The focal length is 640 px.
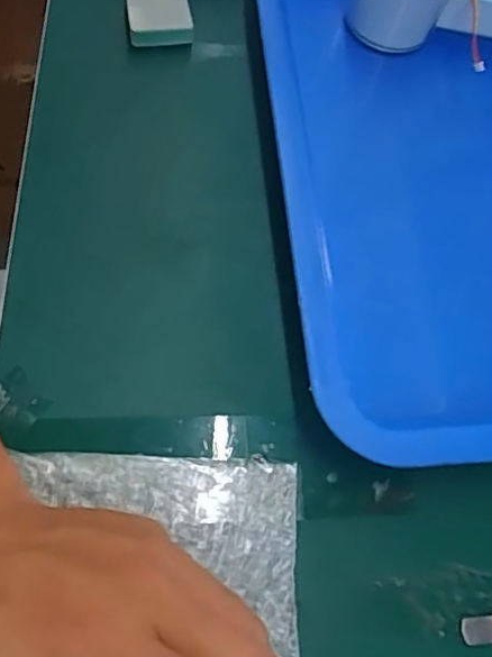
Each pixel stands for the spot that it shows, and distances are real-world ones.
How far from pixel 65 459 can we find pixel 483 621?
0.183 metres

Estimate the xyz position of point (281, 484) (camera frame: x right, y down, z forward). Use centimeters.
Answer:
(1.5, 6.6, 28.7)

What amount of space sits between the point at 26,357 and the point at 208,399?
86 millimetres

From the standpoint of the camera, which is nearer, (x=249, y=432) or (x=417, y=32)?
(x=249, y=432)

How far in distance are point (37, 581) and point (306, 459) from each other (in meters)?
0.128

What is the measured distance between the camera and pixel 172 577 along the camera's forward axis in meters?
0.215

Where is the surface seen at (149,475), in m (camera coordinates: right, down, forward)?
(-0.041, 0.061, 0.281)

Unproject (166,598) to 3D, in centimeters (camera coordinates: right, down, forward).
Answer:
(-2.4, 8.1, 20.6)

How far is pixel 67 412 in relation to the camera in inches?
11.34

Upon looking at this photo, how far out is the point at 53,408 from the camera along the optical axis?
288mm

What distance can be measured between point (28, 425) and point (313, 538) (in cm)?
13.1

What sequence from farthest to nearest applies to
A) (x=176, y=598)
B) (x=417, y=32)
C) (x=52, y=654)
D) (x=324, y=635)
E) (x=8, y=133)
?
(x=8, y=133) → (x=417, y=32) → (x=324, y=635) → (x=176, y=598) → (x=52, y=654)

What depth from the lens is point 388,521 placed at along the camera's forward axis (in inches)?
11.40

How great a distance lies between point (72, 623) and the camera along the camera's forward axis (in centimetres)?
19.0

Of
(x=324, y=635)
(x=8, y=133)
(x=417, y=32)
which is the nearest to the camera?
(x=324, y=635)

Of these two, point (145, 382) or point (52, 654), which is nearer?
point (52, 654)

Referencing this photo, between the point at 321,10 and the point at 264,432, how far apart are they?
0.284m

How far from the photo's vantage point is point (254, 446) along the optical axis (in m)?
0.292

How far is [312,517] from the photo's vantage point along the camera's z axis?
28.5 centimetres

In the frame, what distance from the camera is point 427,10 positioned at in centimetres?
34.8

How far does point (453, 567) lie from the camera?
286mm

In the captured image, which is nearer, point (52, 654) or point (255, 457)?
point (52, 654)

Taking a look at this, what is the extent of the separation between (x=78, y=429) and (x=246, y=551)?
8.8 cm
